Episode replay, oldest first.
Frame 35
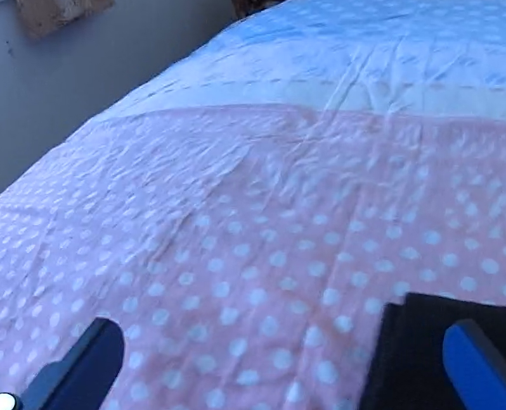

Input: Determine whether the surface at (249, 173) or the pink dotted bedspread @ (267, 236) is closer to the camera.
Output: Looks like the pink dotted bedspread @ (267, 236).
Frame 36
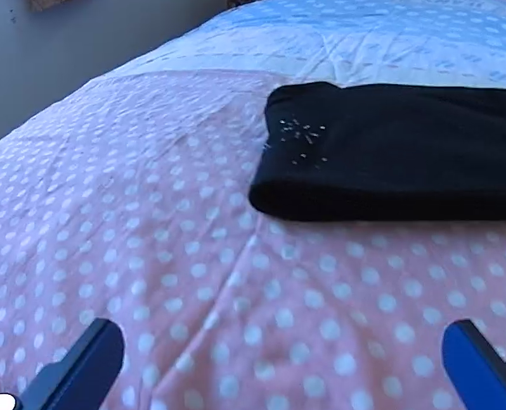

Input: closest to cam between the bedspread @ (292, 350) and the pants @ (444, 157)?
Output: the bedspread
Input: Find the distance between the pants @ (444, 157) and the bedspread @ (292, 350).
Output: About 16.0 centimeters.
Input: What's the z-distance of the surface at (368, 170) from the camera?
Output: It's about 23.9 centimeters away.
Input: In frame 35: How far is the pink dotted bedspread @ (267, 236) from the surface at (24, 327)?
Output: Looks like 17.1 centimeters.
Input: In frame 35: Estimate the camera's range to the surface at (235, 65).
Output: The surface at (235, 65) sits about 51.5 centimeters away.
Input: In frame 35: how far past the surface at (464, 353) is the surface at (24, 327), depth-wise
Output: Close to 13.0 centimeters.
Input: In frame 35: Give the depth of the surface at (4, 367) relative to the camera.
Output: Somewhere near 19.1 centimeters.
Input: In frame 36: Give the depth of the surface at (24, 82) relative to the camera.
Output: Somewhere near 111.5 centimeters.
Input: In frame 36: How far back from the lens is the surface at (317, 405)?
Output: Maybe 15.0 centimeters.
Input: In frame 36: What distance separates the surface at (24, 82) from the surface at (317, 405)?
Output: Estimated: 135.5 centimeters.
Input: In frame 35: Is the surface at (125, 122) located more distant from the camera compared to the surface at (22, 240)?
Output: yes
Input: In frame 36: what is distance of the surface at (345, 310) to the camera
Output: I'd estimate 18.5 centimeters.
